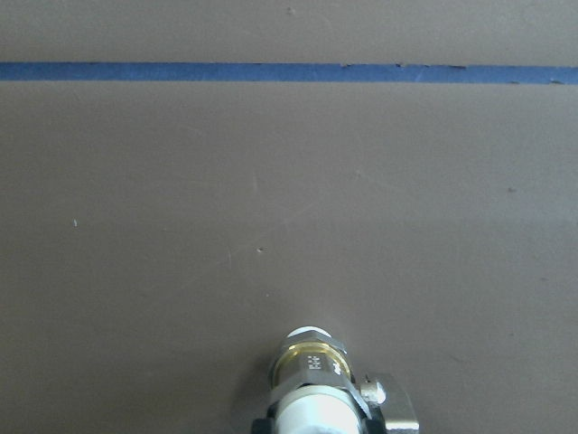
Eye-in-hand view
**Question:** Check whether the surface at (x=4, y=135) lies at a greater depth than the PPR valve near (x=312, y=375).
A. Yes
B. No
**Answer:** A

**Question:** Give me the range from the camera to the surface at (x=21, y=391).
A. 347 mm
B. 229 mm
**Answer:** B

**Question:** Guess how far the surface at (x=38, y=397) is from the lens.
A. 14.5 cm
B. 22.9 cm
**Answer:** B

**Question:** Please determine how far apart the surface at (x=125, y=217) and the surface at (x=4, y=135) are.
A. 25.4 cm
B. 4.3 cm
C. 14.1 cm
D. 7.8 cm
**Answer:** D

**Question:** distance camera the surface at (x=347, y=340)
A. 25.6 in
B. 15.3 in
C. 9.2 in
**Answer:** C

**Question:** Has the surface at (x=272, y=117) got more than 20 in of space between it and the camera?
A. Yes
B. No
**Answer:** B

